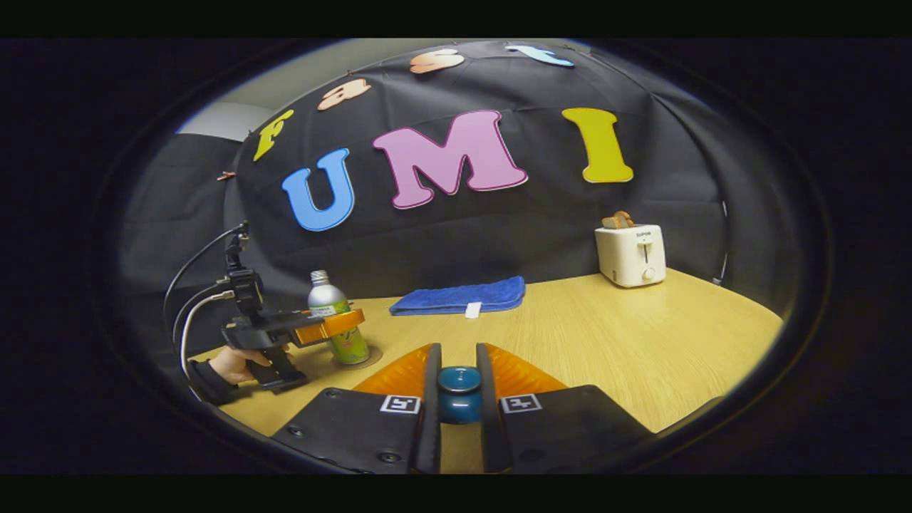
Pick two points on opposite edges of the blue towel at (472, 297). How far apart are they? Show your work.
Real size ~ 36.1 cm
Edges: (389, 309), (524, 291)
Apparent size = sqrt((524 - 389)**2 + (309 - 291)**2) = 136 px
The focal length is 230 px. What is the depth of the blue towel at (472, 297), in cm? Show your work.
Depth = focal length * real size / apparent size = 230 * 36.1 / 136 = 61.1 cm
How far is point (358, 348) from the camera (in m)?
0.32
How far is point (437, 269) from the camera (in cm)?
66.6
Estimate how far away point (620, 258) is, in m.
0.40
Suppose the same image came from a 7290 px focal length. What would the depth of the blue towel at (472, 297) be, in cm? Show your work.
Depth = focal length * real size / apparent size = 7290 * 36.1 / 136 = 1935.1 cm
